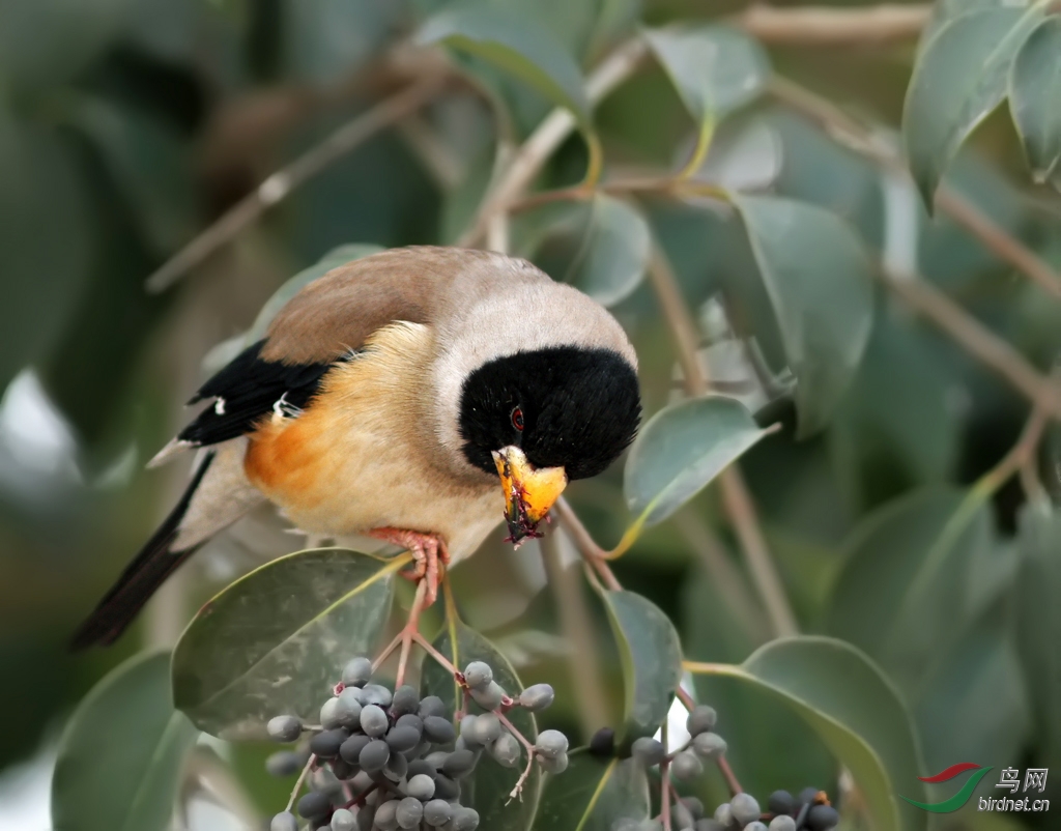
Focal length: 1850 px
### How far into the scene is the bird at <402, 417>, counting from the camera? (Unit: centimeters)
~47 centimeters

### In this photo, does the green leaf at <812, 297> lie less than 70 centimeters from the point the shot was taken from? (yes/no)
yes

### what is distance of pixel <950, 536> to the camera
(Unit: centimeters)
~55 centimeters

### From this vantage point, how far off is the tree branch at <727, 476>? (Unit: centimeters)
~55 centimeters

### Out of pixel <640, 692> and pixel <371, 32>, which one is the farther away?
pixel <371, 32>

### Pixel <118, 693> — depth? (Unit: centimeters)
~47 centimeters

